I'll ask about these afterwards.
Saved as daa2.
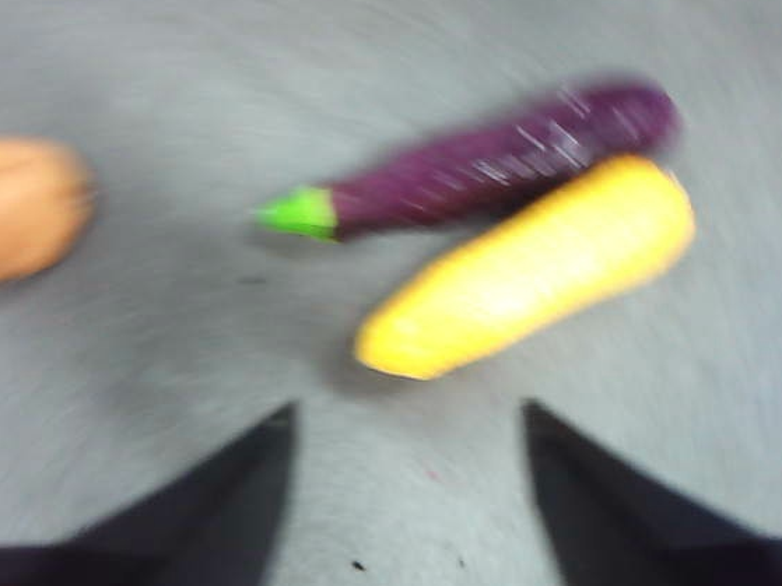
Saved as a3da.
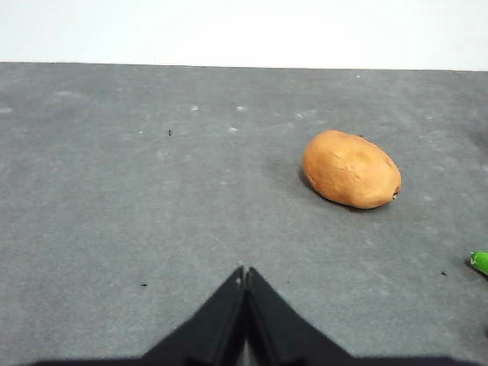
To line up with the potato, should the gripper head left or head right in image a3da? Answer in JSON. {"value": "right"}
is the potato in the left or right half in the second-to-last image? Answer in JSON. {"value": "left"}
